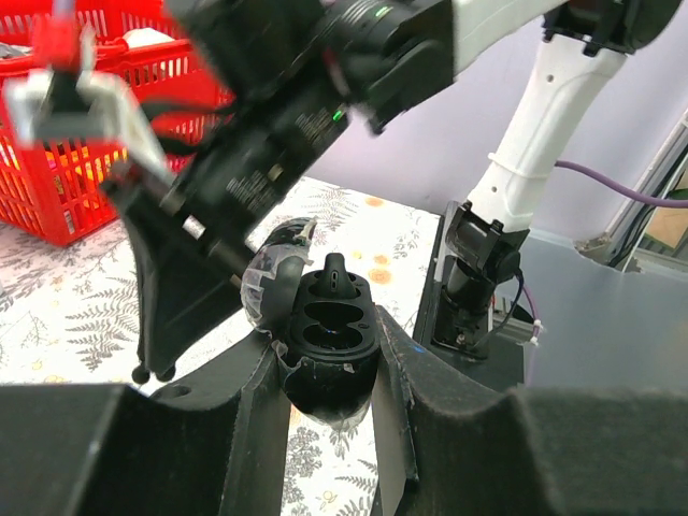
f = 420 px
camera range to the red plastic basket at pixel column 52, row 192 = 49.5cm
